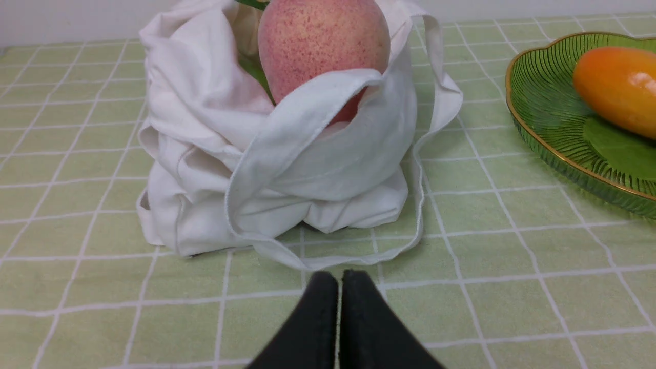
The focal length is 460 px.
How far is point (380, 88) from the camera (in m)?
0.234
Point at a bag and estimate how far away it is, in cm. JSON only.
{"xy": [256, 172], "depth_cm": 22.2}
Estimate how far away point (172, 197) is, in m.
0.256
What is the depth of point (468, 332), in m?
0.254
